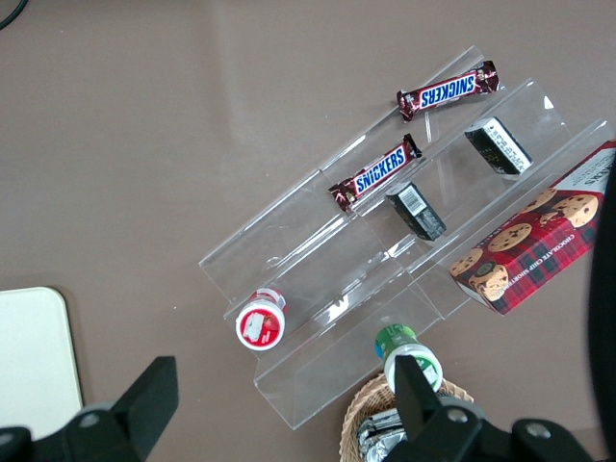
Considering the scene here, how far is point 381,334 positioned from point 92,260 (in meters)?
0.442

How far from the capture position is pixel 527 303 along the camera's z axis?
1.954 ft

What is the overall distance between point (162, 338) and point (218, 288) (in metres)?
0.119

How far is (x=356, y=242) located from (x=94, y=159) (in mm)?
412

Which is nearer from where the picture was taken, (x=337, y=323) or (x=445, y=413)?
(x=445, y=413)

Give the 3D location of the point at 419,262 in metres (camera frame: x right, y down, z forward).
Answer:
(0.131, 0.043, 0.475)

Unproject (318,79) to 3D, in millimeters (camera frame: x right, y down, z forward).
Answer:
(6, -222, 569)

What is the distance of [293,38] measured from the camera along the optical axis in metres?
0.562

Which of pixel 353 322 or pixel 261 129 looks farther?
pixel 261 129

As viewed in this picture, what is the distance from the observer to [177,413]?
0.630 metres

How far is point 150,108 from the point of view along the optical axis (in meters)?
0.566

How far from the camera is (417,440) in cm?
9.2

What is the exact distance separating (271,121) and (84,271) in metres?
0.365

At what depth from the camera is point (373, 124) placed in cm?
57.5

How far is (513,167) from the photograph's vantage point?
0.426 m

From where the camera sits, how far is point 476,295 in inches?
14.79

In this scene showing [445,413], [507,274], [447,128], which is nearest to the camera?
[445,413]

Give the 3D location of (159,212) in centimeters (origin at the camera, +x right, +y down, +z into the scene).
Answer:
(-23.4, -2.4, 57.9)

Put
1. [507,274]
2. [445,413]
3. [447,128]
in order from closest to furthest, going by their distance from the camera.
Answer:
[445,413] → [507,274] → [447,128]

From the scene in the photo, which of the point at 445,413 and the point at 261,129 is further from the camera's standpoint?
the point at 261,129

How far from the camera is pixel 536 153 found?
548mm

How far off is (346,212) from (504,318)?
0.993 ft
